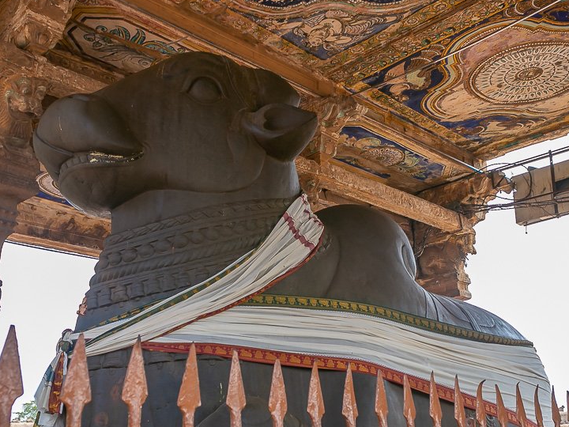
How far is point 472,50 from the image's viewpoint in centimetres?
555

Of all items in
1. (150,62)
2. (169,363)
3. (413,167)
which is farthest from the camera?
(413,167)

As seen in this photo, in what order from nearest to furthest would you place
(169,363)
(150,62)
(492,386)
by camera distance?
1. (169,363)
2. (492,386)
3. (150,62)

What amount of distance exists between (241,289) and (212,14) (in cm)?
319

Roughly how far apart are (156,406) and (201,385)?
0.15 m

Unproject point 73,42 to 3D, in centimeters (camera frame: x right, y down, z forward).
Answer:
(-165, -134, 519)

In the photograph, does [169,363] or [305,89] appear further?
[305,89]

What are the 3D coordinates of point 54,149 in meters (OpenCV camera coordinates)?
(-0.85, -0.24, 2.45)

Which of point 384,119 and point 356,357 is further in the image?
point 384,119

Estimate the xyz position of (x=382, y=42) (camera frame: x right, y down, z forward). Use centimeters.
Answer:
(79, -138, 531)

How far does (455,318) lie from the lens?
2.72m

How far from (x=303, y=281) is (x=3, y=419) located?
1.48 metres

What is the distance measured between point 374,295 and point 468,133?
5.15 metres

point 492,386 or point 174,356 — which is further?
point 492,386

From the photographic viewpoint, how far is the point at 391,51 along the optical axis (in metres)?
5.41

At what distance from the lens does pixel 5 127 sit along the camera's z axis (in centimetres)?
472

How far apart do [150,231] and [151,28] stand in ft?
9.59

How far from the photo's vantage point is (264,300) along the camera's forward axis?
2289mm

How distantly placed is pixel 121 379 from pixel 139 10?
10.6 ft

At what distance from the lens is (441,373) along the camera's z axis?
7.96 feet

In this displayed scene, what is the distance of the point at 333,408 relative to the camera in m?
2.16

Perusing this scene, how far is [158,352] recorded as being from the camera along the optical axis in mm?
2119

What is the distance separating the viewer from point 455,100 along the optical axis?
638cm
